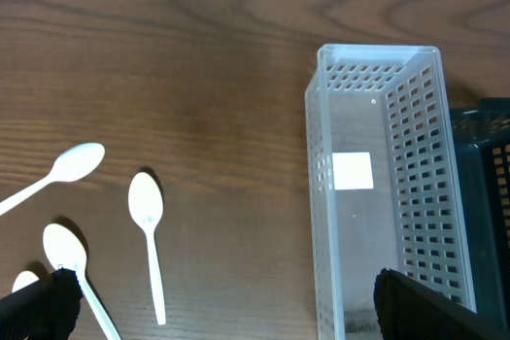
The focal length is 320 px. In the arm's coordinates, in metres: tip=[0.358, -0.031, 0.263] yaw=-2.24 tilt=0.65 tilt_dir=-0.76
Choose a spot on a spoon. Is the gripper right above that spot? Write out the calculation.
Spoon: pixel (78, 161)
Going straight down, the gripper lands at: (205, 249)
Gap right in the picture ≈ -0.152 m
Gap up in the picture ≈ 0.098 m
Picture right, in the arm's axes = (cos(yaw), sin(yaw)) = (cos(-2.24), sin(-2.24)) = (-0.620, -0.784)
Picture up, in the arm's axes = (-sin(yaw), cos(yaw)) = (0.784, -0.620)
Move = gap right * picture right + gap up * picture up = -0.152 * (-0.620, -0.784) + 0.098 * (0.784, -0.620) = (0.171, 0.058) m
Goal = tip + move = (0.358, -0.031) + (0.171, 0.058) = (0.529, 0.027) m
Distance to move = sqrt(0.171^2 + 0.058^2) = 0.181 m
Lined up (within 0.02 m)? 0.181 >= 0.02, so no
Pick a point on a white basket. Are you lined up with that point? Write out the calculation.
White basket: pixel (389, 226)
Going straight down, the gripper lands at: (205, 249)
Gap right in the picture ≈ 0.218 m
Gap up in the picture ≈ 0.029 m
Picture right, in the arm's axes = (cos(yaw), sin(yaw)) = (cos(-2.24), sin(-2.24)) = (-0.620, -0.784)
Picture up, in the arm's axes = (-sin(yaw), cos(yaw)) = (0.784, -0.620)
Move = gap right * picture right + gap up * picture up = 0.218 * (-0.620, -0.784) + 0.029 * (0.784, -0.620) = (-0.112, -0.189) m
Goal = tip + move = (0.358, -0.031) + (-0.112, -0.189) = (0.246, -0.220) m
Distance to move = sqrt((-0.112)^2 + (-0.189)^2) = 0.220 m
Lined up (within 0.02 m)? 0.220 >= 0.02, so no
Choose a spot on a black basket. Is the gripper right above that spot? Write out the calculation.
Black basket: pixel (492, 127)
Going straight down, the gripper lands at: (205, 249)
Gap right in the picture ≈ 0.324 m
Gap up in the picture ≈ 0.140 m
Picture right, in the arm's axes = (cos(yaw), sin(yaw)) = (cos(-2.24), sin(-2.24)) = (-0.620, -0.784)
Picture up, in the arm's axes = (-sin(yaw), cos(yaw)) = (0.784, -0.620)
Move = gap right * picture right + gap up * picture up = 0.324 * (-0.620, -0.784) + 0.140 * (0.784, -0.620) = (-0.091, -0.341) m
Goal = tip + move = (0.358, -0.031) + (-0.091, -0.341) = (0.267, -0.372) m
Distance to move = sqrt((-0.091)^2 + (-0.341)^2) = 0.353 m
Lined up (within 0.02 m)? 0.353 >= 0.02, so no
